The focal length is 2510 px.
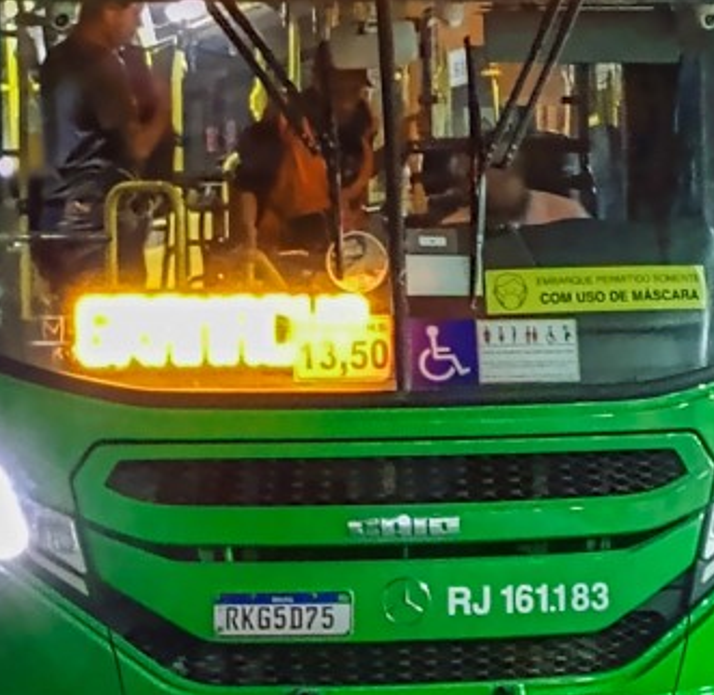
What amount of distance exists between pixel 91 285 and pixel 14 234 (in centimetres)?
30

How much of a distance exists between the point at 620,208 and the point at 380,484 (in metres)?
1.23

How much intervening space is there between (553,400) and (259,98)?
1332 mm

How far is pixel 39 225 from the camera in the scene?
25.9ft

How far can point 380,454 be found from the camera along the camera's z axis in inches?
306

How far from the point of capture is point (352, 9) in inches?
314

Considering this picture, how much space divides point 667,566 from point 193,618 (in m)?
1.53

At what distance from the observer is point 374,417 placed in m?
7.80

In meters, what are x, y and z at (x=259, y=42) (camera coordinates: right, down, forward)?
(-0.31, -0.96, 7.89)

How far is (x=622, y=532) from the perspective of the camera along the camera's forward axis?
26.2 feet

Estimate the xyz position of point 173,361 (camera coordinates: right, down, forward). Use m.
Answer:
(-0.57, 0.04, 7.82)

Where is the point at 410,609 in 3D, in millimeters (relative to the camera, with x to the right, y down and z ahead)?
(167, 814, 7833)

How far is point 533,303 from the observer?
7.96m

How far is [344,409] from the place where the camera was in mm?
7790

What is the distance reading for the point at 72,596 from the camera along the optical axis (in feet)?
25.5

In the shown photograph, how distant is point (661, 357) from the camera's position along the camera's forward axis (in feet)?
26.5

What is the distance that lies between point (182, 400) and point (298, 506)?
19.2 inches

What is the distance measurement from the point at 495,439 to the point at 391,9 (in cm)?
140
